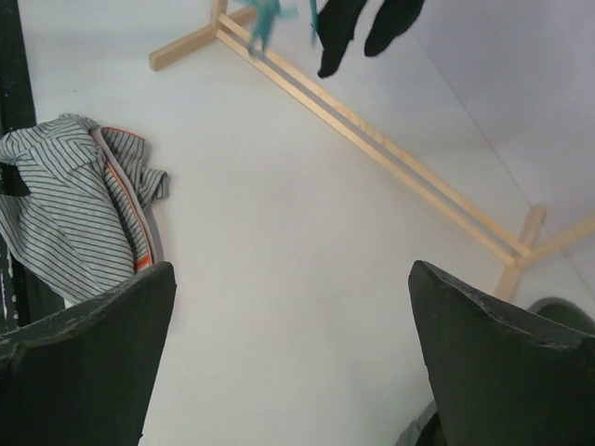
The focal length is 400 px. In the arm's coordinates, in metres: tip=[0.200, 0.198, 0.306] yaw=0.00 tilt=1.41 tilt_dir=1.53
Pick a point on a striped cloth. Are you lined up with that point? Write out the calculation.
Striped cloth: pixel (72, 228)
Spot straight below the gripper: (226, 381)
Error right in the image: about -0.172 m
Error up in the image: about 0.140 m
Image right, in the arm's axes = (cos(yaw), sin(yaw)) = (cos(0.00), sin(0.00)) = (1.000, 0.000)
Image up, in the arm's axes = (-sin(yaw), cos(yaw)) = (0.000, 1.000)
Move = error right * image right + error up * image up = -0.172 * (1.000, 0.000) + 0.140 * (0.000, 1.000) = (-0.172, 0.140) m
New position = tip + move = (0.200, 0.198) + (-0.172, 0.140) = (0.028, 0.338) m
Distance to move = sqrt((-0.172)^2 + 0.140^2) = 0.222 m
Lined up (within 0.02 m)? 0.222 >= 0.02, so no
